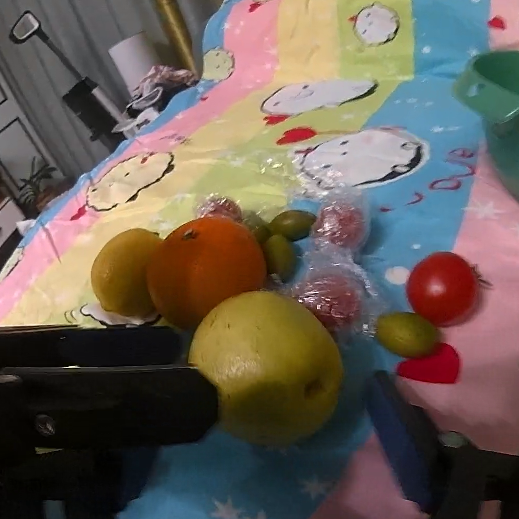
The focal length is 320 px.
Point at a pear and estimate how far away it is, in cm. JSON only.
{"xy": [269, 365], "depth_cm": 9.4}
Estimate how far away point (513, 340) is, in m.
0.111
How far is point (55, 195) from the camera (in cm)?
190.1
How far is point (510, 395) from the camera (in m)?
0.095
